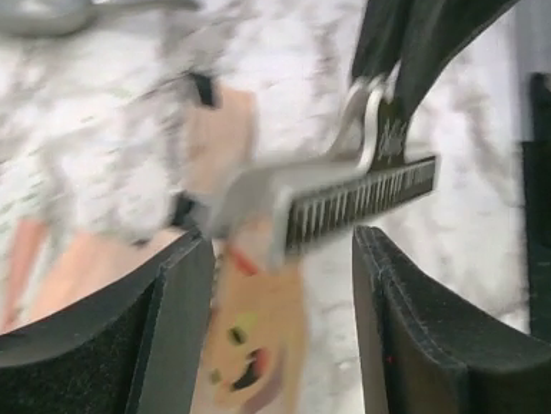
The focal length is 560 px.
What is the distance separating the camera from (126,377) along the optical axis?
3.12 inches

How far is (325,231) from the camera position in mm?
153

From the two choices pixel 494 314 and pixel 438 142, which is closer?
pixel 494 314

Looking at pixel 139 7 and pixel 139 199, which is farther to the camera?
pixel 139 7

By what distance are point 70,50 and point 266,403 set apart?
0.36 metres

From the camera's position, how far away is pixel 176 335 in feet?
0.35

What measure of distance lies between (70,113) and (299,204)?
400 mm

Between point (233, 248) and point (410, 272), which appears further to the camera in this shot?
point (233, 248)

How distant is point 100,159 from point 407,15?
1.166ft

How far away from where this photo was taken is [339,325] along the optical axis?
1.456ft

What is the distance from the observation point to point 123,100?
49.7 cm

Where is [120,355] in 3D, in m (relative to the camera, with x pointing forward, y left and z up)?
(0.077, 0.020, -0.020)

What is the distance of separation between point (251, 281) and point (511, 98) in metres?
0.39

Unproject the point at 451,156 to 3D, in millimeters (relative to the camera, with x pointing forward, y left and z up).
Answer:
(525, -168, 48)

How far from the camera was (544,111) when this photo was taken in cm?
55.5

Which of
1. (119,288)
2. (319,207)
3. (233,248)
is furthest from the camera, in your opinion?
(233,248)

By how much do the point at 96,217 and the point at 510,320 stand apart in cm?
34.9

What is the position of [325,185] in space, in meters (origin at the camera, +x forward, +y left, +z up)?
(0.149, -0.013, 0.006)

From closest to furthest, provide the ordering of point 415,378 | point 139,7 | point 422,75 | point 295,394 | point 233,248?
point 415,378 < point 422,75 < point 233,248 < point 295,394 < point 139,7

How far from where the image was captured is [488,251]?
489mm

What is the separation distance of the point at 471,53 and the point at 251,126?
35.7 cm

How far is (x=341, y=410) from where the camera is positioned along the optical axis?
41.9 cm

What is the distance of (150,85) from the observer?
0.51m
